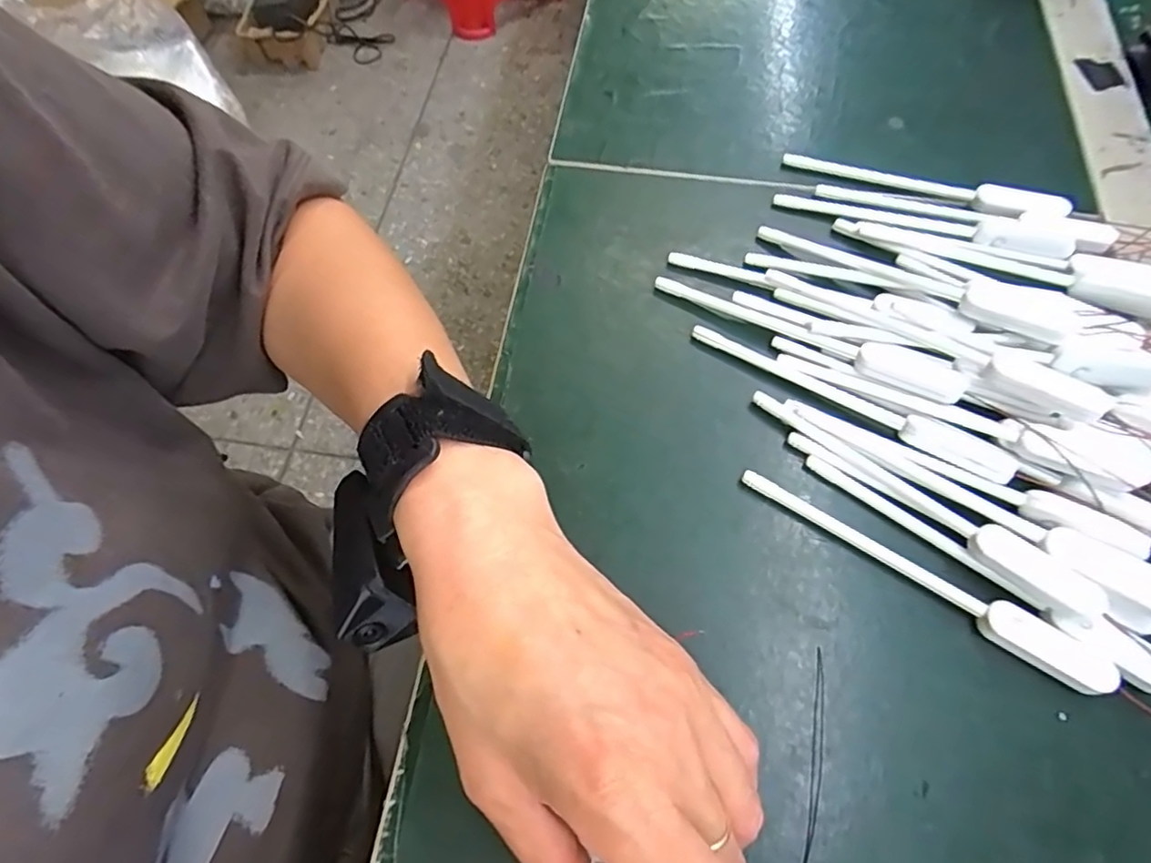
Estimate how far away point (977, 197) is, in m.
0.321
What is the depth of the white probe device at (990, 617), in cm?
24.2
